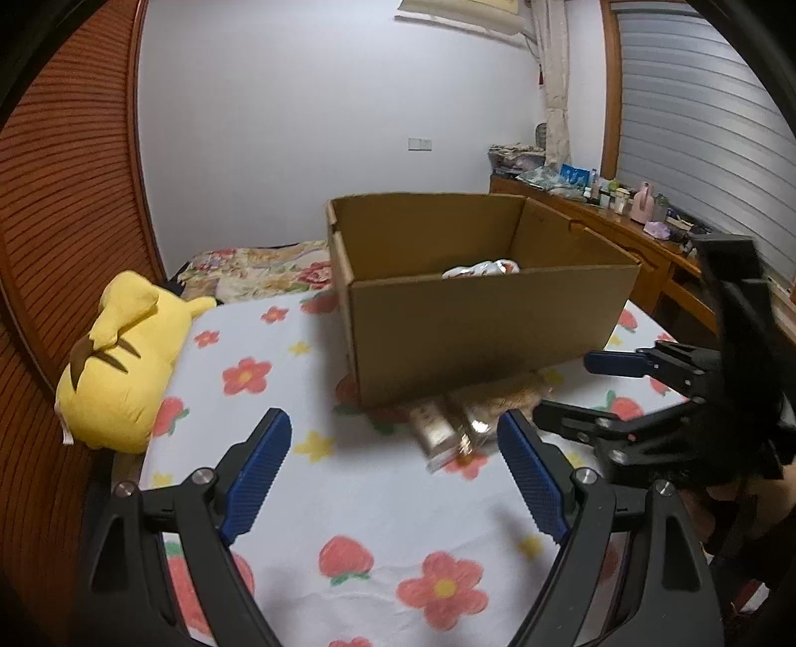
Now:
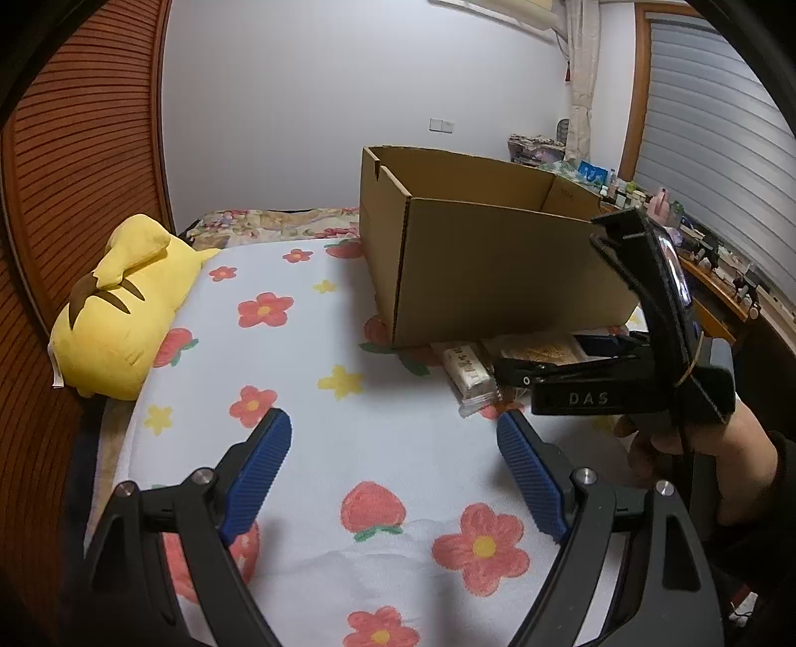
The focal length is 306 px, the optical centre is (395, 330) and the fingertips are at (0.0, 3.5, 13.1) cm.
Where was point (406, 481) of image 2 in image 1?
[374, 534]
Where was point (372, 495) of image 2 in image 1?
[344, 546]
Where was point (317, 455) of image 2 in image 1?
[295, 512]
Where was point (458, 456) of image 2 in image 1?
[421, 510]
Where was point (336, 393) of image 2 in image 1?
[311, 458]
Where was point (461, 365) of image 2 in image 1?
[425, 425]
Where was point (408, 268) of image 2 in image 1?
[361, 346]
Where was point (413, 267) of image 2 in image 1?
[364, 344]
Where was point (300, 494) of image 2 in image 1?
[283, 547]
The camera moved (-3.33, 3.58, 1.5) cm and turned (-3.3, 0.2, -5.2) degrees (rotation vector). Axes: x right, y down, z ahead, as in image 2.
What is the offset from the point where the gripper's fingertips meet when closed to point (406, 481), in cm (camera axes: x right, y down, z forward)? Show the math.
In image 1: (374, 534)
Lens distortion: too large to triangulate
Depth: about 16.3 cm
Right of the camera: about 0.6 cm
Down from the camera: about 8.8 cm
From the fingertips = (right, down, depth) - fingertips = (0.6, 8.8, 16.3) - (0.0, 3.5, 13.1) = (0.6, 5.3, 3.2) cm
Between the fingers? no
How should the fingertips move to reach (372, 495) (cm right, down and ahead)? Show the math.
In image 1: (344, 546)
Lens distortion: too large to triangulate
Depth: about 15.4 cm
Right of the camera: about -1.3 cm
Down from the camera: about 9.3 cm
From the fingertips = (right, down, depth) - fingertips = (-1.3, 9.3, 15.4) - (0.0, 3.5, 13.1) = (-1.3, 5.8, 2.3) cm
Between the fingers? no
